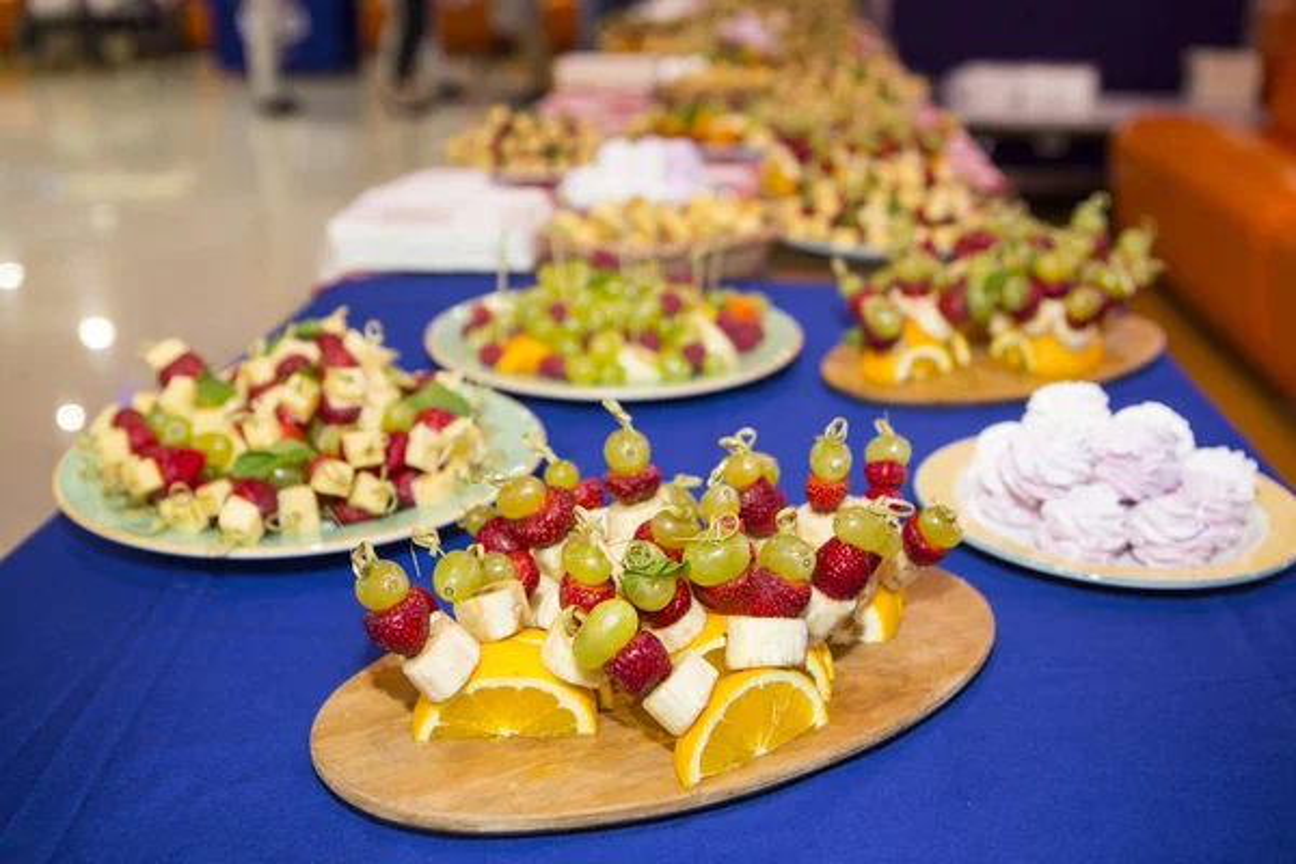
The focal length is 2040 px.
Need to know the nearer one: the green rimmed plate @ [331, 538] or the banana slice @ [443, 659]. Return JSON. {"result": "banana slice"}
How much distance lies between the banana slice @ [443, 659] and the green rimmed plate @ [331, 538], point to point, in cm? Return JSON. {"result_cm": 22.7}
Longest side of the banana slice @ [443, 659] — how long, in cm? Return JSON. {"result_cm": 3.7}
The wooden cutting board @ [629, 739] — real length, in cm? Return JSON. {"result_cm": 30.0}
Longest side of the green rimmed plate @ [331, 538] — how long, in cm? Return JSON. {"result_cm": 27.6}
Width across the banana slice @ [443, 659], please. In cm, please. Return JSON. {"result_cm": 2.5}
